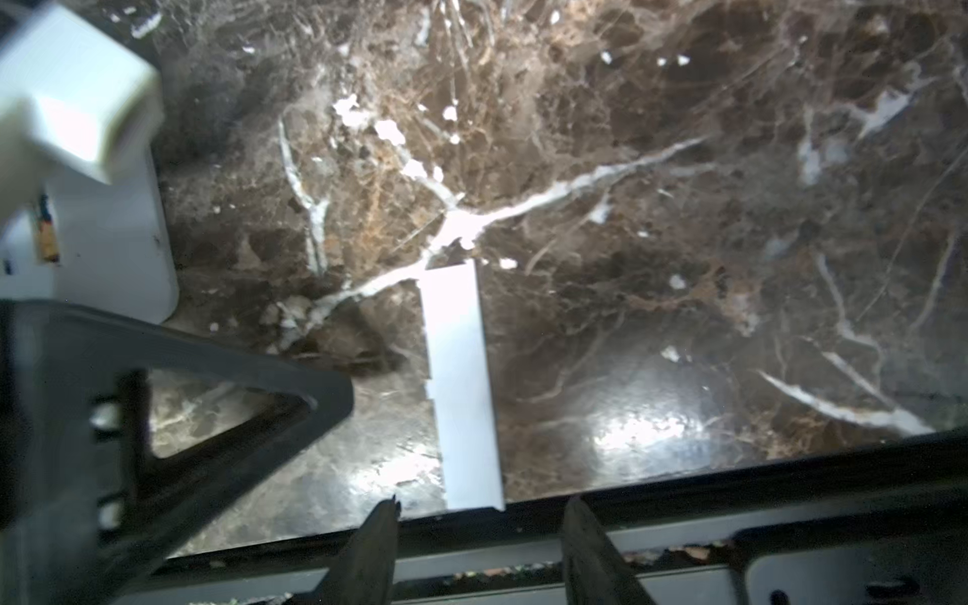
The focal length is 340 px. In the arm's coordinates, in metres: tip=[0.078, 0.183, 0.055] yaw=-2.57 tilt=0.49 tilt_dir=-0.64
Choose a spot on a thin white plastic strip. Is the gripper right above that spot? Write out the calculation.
Thin white plastic strip: at (459, 385)
Going straight down, the gripper lands at: (503, 439)
Error right in the picture ≈ -0.019 m
Error up in the picture ≈ 0.020 m
Picture right, in the arm's axes = (cos(yaw), sin(yaw)) = (cos(-2.57), sin(-2.57)) = (-0.841, -0.541)
Picture up, in the arm's axes = (-sin(yaw), cos(yaw)) = (0.541, -0.841)
Move = error right × picture right + error up × picture up = -0.019 × (-0.841, -0.541) + 0.020 × (0.541, -0.841) = (0.027, -0.007) m
New position = tip + move = (0.078, 0.183) + (0.027, -0.007) = (0.105, 0.176) m
Distance to move = √(0.027² + (-0.007)²) = 0.028 m
Lined up (within 0.02 m)? 0.028 ≥ 0.02, so no
